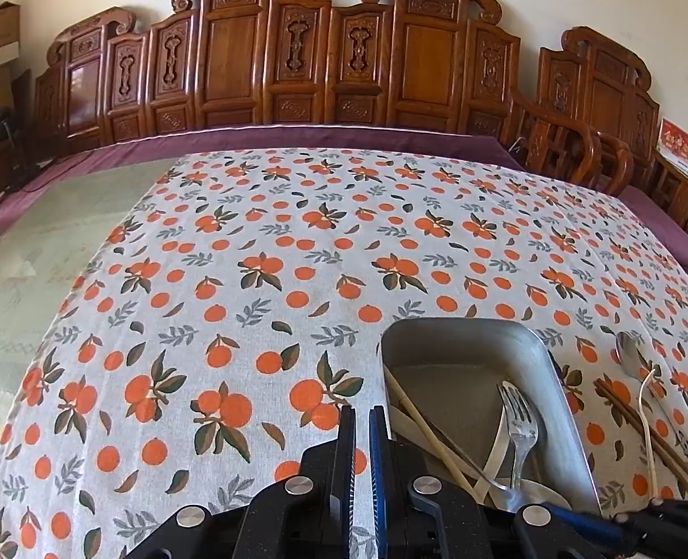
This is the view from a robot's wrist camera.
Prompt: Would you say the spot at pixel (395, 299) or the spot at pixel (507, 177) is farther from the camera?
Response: The spot at pixel (507, 177).

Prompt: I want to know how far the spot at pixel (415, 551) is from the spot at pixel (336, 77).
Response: ~133.0 centimetres.

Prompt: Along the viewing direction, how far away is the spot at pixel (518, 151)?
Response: ~106.2 centimetres.

